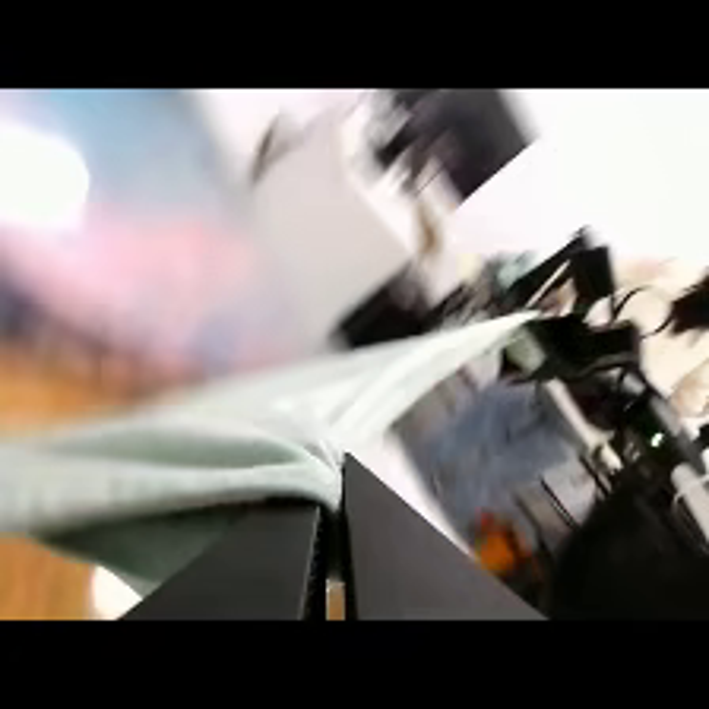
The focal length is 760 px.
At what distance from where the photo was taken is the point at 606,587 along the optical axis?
5.414ft

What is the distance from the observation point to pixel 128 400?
0.786 meters

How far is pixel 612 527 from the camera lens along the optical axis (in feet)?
5.500

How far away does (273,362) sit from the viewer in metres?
1.105
